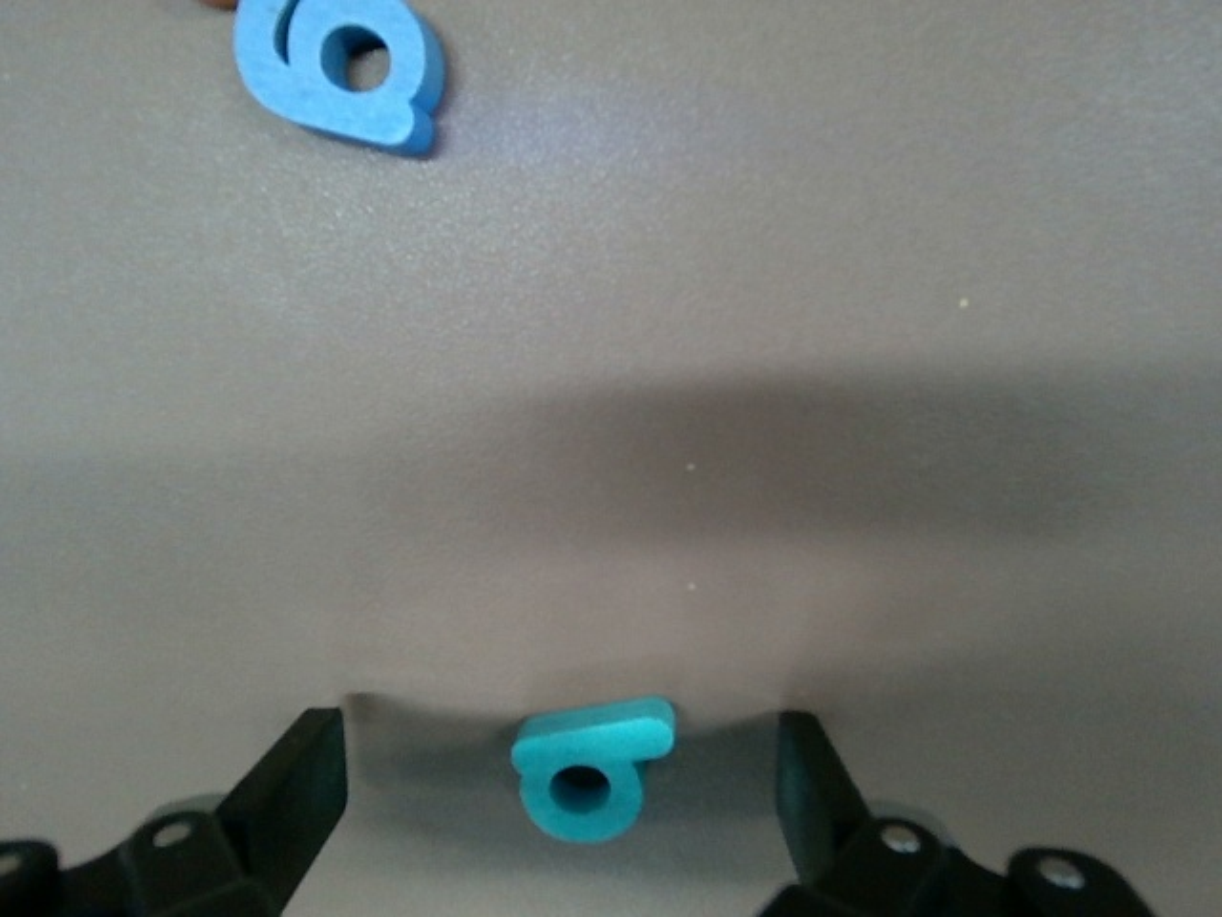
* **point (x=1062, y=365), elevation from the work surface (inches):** 0.0
